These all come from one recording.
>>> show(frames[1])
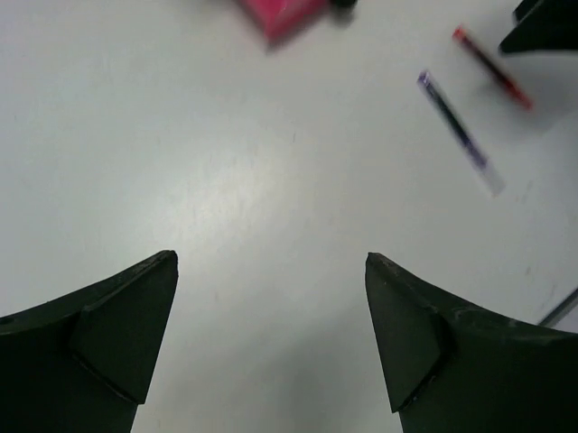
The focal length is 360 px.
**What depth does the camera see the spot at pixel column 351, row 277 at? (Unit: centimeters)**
32.4 cm

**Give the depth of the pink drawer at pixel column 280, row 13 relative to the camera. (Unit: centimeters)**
31.6 cm

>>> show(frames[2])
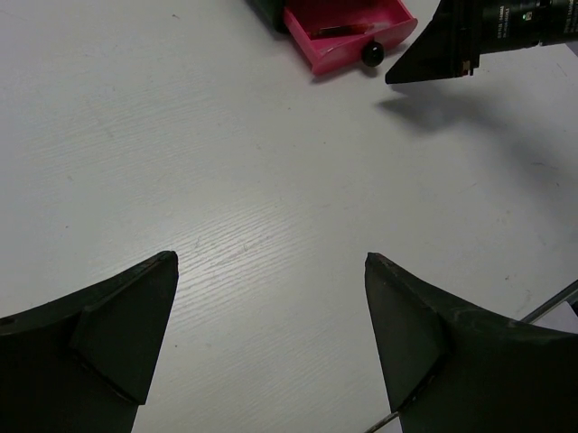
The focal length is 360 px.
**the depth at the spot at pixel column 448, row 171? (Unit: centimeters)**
44.3 cm

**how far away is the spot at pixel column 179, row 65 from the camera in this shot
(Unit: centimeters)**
43.1 cm

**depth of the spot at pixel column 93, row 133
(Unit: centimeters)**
37.8 cm

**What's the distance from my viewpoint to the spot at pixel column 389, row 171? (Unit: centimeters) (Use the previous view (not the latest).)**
34.4 cm

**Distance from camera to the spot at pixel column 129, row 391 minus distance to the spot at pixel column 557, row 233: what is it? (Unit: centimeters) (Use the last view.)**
-33.2 cm

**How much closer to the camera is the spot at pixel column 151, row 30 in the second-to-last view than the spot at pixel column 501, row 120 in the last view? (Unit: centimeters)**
15.3 cm

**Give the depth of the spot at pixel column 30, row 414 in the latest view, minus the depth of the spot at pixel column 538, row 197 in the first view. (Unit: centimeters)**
-28.7 cm

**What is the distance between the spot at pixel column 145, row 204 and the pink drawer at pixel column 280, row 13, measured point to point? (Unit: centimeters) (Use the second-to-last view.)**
21.0 cm

